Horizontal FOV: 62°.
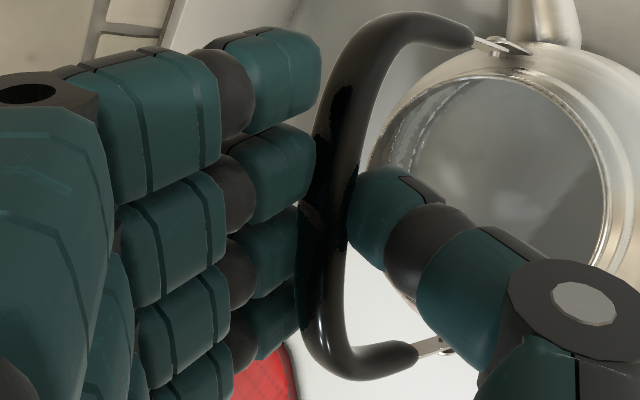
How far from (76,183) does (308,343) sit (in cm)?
11.9

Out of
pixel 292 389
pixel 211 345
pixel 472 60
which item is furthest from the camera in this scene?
pixel 292 389

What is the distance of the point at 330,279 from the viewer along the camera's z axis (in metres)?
0.163

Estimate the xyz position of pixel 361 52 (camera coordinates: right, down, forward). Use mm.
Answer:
(12, -44, 160)

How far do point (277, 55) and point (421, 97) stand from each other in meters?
0.120

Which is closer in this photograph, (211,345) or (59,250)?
(59,250)

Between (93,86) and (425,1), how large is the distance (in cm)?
28.8

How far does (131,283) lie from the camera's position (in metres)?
0.117

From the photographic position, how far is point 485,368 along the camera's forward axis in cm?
12.7

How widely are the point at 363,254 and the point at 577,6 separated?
0.711ft

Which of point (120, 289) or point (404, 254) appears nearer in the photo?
point (120, 289)

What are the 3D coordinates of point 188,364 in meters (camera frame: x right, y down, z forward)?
(-0.035, 0.044, 0.144)

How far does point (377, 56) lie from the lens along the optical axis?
6.21 inches

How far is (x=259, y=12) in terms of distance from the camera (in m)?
0.387

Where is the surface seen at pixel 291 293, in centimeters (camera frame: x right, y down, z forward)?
(-1.0, 3.2, 18.4)

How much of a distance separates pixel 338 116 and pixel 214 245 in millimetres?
54

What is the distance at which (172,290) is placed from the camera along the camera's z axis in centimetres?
12.8

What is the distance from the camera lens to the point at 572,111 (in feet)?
0.645

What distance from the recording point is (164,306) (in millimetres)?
132

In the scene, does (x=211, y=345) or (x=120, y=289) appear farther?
(x=211, y=345)

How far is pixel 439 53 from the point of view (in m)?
0.342

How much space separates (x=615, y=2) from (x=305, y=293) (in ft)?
0.764

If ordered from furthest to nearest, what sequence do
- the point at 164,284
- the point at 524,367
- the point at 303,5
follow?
1. the point at 303,5
2. the point at 164,284
3. the point at 524,367
